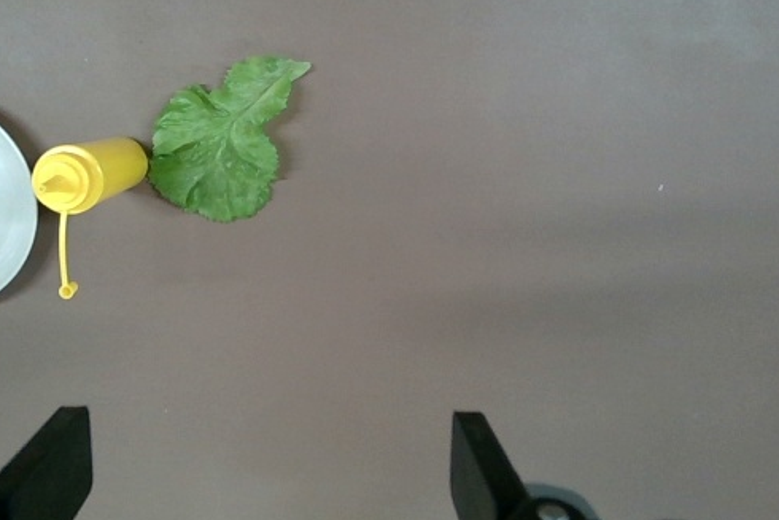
**Would the green lettuce leaf sit on the right once the photo is rotated through 180 degrees?**
Yes.

**If the camera swivels sideways, in which direction, left or right, does the green lettuce leaf get centred before it is lost?**
Left.

